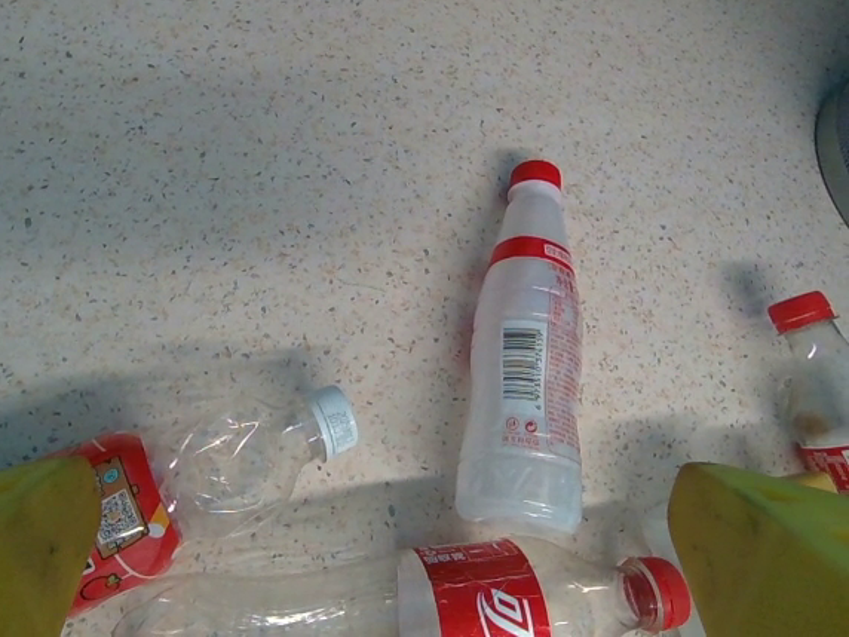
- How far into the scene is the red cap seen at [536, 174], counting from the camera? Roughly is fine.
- 338 mm
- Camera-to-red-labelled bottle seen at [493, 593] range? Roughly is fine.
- 225 mm
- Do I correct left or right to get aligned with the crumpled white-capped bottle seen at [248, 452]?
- left
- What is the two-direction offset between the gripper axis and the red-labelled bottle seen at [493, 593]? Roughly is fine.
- 44 mm to the right / 139 mm down
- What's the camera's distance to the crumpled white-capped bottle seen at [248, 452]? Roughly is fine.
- 277 mm
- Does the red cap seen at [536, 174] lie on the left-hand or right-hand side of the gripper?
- right
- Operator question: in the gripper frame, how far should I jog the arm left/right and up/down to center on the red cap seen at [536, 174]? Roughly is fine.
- 89 mm to the right / 26 mm down
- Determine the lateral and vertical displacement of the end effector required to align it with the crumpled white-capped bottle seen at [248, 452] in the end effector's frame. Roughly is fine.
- 64 mm to the left / 127 mm down
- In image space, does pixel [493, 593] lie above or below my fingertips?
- below
